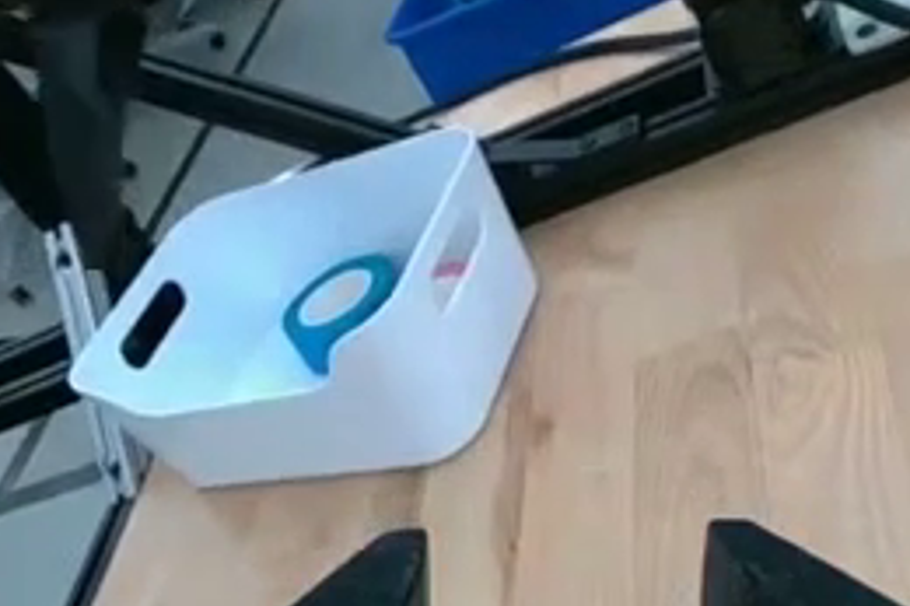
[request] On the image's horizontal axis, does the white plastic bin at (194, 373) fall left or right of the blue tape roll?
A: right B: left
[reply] B
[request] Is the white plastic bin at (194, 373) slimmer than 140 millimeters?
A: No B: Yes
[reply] A
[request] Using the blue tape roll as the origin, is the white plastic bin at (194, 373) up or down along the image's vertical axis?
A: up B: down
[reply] B
